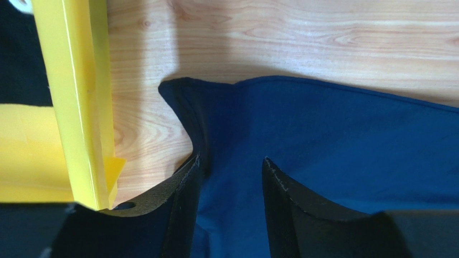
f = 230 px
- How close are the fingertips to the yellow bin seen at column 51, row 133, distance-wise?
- 12.9 cm
